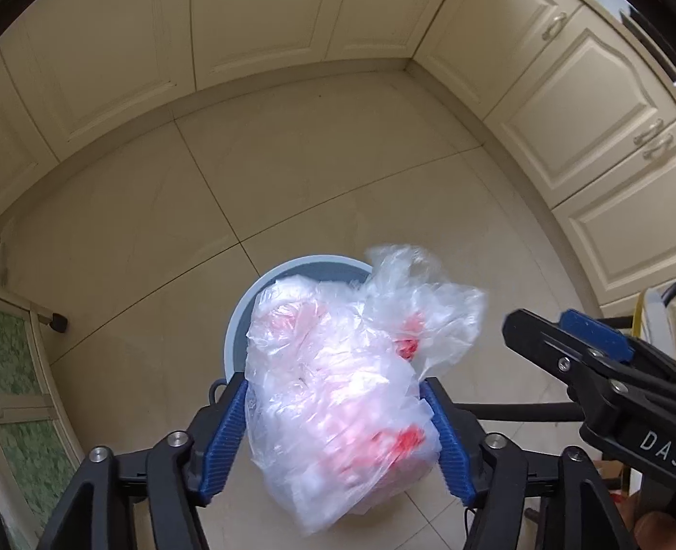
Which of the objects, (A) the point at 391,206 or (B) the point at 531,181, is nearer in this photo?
(A) the point at 391,206

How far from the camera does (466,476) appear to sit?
61 millimetres

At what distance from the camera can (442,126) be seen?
101.5cm

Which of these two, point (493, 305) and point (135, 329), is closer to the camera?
point (135, 329)

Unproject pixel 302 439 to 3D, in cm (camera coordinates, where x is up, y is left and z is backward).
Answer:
(-5.4, 1.2, -9.0)

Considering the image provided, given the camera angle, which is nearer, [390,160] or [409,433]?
[409,433]

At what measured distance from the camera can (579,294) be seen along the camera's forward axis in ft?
2.990

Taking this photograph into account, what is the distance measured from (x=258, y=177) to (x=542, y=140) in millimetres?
938

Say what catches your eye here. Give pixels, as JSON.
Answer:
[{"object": "glass-door cabinet", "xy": [12, 399]}, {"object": "light blue trash bucket", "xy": [238, 323]}]

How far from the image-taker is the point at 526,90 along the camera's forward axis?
753 millimetres

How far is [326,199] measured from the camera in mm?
741

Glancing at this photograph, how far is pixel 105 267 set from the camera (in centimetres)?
53.8

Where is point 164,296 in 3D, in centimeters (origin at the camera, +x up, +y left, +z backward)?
(-3.6, 35.6, -55.6)

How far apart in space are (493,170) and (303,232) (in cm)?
78.7

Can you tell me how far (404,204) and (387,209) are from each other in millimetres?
60

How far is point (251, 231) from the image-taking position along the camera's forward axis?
0.659 meters

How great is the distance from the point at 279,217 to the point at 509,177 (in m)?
0.907

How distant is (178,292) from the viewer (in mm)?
567
